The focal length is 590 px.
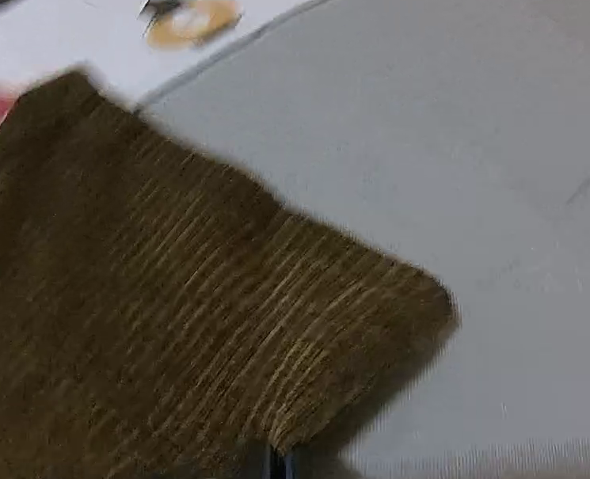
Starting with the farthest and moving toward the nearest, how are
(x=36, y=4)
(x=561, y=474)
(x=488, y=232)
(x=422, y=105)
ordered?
(x=36, y=4) > (x=422, y=105) > (x=488, y=232) > (x=561, y=474)

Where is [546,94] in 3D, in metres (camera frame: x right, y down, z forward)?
(0.130, -0.079, 0.284)

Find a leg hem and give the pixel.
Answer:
[287, 325]

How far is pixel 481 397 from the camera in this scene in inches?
7.75

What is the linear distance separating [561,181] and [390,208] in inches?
3.24

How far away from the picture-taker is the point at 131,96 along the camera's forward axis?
0.31 m

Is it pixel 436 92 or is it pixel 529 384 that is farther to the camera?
pixel 436 92

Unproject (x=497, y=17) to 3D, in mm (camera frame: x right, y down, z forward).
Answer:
(121, -137, 326)

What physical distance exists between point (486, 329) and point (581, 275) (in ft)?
0.17

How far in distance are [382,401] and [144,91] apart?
20.9cm

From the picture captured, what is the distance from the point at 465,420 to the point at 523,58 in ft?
0.69

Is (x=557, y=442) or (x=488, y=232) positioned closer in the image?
(x=557, y=442)

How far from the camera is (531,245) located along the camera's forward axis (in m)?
0.23

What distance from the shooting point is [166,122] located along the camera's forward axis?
293 mm

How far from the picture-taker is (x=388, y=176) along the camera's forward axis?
0.26 m

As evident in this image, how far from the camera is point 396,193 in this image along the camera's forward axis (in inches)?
9.94

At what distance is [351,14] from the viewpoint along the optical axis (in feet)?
1.10

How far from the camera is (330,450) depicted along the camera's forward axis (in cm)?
18.8
